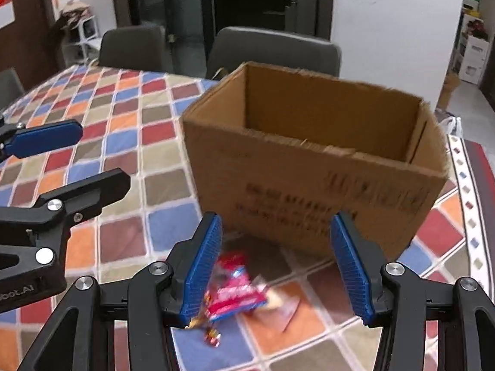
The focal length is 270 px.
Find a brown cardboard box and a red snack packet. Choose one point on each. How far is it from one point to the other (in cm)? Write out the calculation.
Brown cardboard box: at (285, 147), depth: about 19.8 cm
Red snack packet: at (230, 293), depth: about 22.0 cm
Offset across the image: about 14.6 cm
Depth offset = 22.0 - 19.8 = 2.2 cm
Straight-line distance = sqrt(offset across the image^2 + depth offset^2) = sqrt(14.6^2 + 2.2^2) = 14.8 cm
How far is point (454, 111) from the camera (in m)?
2.053
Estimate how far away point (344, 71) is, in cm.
126.9
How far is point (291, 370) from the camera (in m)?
0.179
